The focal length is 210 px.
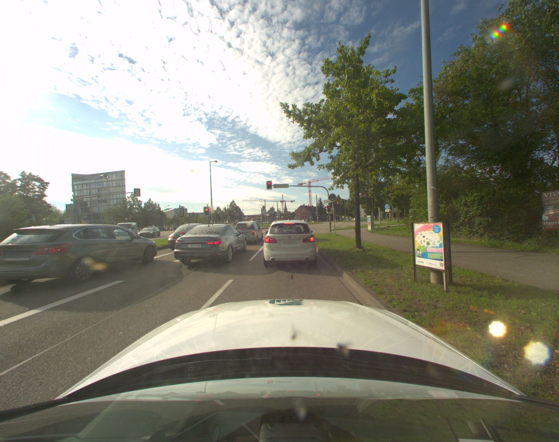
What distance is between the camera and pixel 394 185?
1297cm

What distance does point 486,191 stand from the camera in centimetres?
828

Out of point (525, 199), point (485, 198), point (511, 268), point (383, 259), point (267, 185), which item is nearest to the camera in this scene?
point (511, 268)

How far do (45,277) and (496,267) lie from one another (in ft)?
35.6

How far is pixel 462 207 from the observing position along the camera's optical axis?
9602 mm

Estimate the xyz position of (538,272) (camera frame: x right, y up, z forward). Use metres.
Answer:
(5.46, -1.12, 4.47)

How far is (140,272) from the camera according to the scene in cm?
661

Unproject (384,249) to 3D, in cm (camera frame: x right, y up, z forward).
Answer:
(417, -121, 859)

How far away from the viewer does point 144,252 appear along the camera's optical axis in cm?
807

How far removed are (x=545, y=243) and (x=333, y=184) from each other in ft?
23.8

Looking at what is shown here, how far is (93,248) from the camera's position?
589 cm

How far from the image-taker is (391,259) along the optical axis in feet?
22.4

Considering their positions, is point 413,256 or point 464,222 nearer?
point 413,256

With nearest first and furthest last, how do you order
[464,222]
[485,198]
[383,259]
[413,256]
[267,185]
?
[413,256] → [383,259] → [485,198] → [464,222] → [267,185]

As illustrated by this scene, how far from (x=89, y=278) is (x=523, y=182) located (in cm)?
1431

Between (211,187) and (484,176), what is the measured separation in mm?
26278

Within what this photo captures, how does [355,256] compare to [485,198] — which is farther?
[485,198]

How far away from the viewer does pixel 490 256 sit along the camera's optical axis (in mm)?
6244

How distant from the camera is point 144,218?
71.0 meters

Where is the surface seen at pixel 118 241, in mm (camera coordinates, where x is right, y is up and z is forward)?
(-5419, -714, 6866)

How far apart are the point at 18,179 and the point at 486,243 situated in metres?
79.4

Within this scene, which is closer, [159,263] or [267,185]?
[159,263]

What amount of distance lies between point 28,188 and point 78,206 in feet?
138
